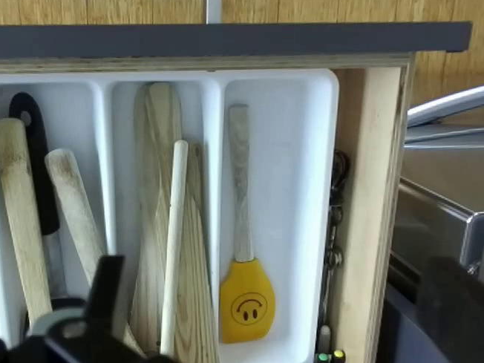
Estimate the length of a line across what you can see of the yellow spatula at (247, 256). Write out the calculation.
Physical span ≈ 22.9 cm
Endpoints: (247, 108), (247, 341)
Span in pixels = 341 - 108 = 233 px
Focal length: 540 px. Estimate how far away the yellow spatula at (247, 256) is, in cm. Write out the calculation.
Depth = focal length * physical span / span in pixels = 540 * 22.9 / 233 = 53.1 cm
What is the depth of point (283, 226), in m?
0.513
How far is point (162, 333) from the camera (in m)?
0.469
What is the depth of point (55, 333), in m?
0.113
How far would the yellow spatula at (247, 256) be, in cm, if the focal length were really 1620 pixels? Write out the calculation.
Depth = focal length * physical span / span in pixels = 1620 * 22.9 / 233 = 159.2 cm
